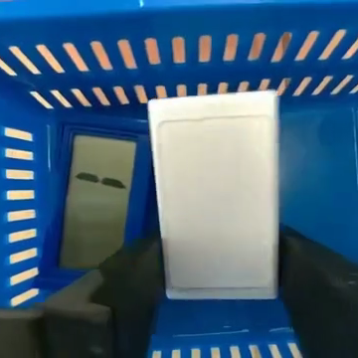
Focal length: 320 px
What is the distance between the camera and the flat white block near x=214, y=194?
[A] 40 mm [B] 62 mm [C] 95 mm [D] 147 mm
[C]
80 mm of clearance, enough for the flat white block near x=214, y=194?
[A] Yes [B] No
[A]
